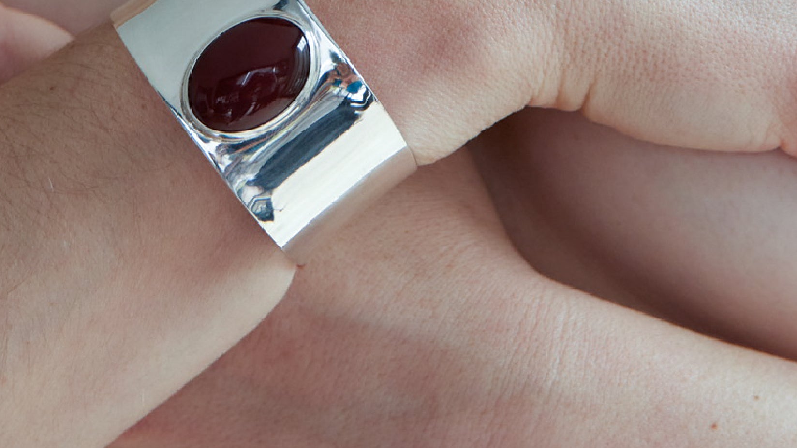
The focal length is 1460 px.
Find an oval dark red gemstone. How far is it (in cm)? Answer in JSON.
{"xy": [248, 74], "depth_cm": 28.1}
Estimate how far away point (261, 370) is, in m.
0.344
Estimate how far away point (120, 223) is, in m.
0.286
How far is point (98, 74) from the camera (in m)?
0.294
